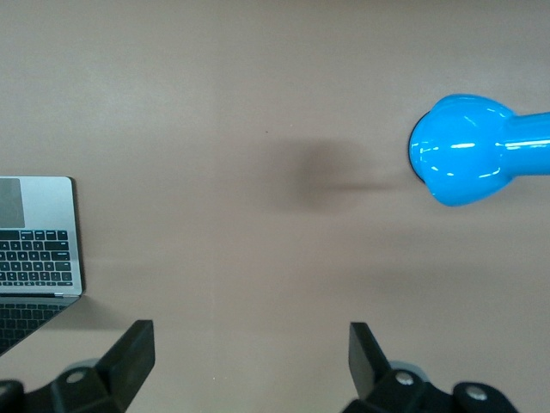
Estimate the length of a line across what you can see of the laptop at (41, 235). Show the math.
Actual span ≈ 23.7 cm
Edges: (41, 176), (41, 324)
Apparent span = 324 - 176 = 148 px
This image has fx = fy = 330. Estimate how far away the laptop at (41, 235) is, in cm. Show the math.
Depth = focal length · actual span / apparent span = 330 · 23.7 / 148 = 52.8 cm
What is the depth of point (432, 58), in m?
0.539
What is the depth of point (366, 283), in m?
0.600
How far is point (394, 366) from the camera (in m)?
0.628
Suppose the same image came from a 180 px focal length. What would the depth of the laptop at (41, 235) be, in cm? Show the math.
Depth = focal length · actual span / apparent span = 180 · 23.7 / 148 = 28.8 cm
